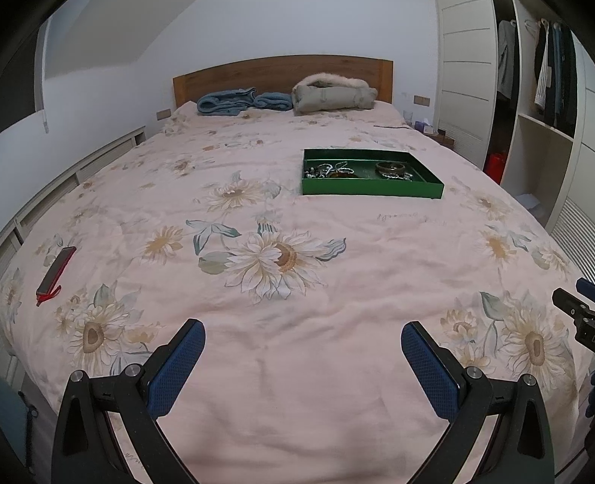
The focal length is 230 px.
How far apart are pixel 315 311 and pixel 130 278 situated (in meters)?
0.267

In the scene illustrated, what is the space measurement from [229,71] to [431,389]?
2106 mm

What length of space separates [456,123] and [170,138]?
2.081 m

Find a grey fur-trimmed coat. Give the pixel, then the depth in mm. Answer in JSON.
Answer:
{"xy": [333, 92], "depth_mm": 1218}

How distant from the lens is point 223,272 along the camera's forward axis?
0.278 m

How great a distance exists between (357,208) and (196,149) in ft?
2.472

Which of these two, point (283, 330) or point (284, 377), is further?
point (283, 330)

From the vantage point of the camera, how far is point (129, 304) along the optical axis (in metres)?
0.235

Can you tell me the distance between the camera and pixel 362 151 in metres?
0.581

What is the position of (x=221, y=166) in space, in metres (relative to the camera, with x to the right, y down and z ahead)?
(-0.213, -0.214, 0.608)

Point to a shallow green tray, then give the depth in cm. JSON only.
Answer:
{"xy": [373, 189], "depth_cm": 42.2}

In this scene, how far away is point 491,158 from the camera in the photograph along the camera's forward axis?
1107mm

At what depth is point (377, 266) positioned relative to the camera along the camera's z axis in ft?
0.907

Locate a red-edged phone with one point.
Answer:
(56, 273)

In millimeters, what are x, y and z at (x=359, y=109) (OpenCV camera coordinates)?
(387, -853, 1278)

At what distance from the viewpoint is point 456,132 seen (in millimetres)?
1386

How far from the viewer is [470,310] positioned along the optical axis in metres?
0.210

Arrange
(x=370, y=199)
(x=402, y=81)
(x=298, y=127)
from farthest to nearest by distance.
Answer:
(x=402, y=81), (x=298, y=127), (x=370, y=199)

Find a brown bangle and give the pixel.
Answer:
(390, 167)

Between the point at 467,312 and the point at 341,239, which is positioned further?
the point at 341,239

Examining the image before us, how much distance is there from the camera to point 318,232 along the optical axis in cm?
33.8
